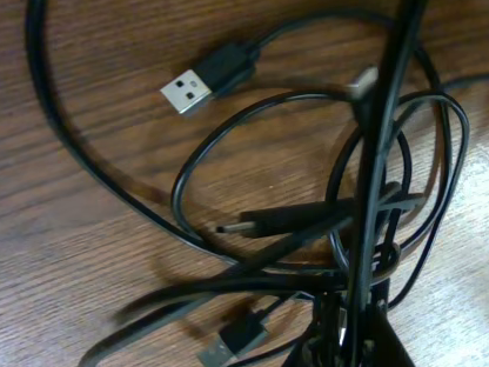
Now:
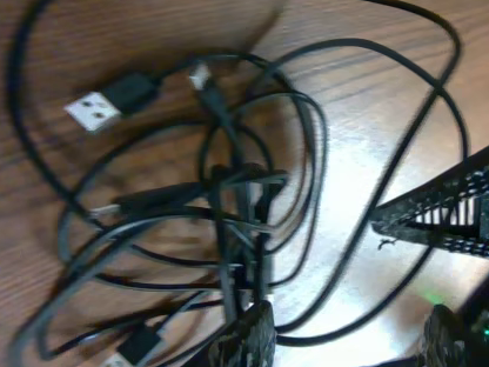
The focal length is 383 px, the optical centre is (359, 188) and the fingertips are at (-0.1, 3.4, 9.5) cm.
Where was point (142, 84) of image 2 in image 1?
[236, 55]
